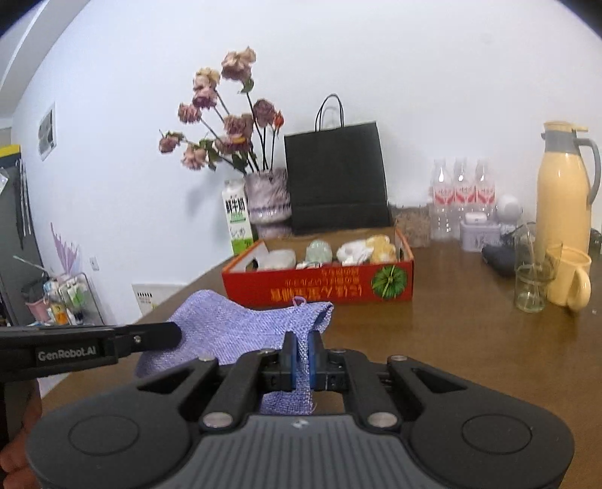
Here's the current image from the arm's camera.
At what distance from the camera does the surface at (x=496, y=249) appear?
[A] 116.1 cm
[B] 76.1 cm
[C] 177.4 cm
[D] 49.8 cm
[D]
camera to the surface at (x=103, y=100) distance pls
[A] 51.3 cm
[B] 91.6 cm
[B]
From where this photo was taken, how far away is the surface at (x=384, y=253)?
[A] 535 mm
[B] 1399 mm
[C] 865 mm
[A]
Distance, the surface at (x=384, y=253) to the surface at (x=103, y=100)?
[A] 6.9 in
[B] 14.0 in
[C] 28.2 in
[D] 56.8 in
[D]
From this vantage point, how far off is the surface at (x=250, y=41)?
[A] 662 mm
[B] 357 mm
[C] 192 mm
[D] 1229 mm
[A]
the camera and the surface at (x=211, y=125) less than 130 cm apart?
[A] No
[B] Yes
[B]
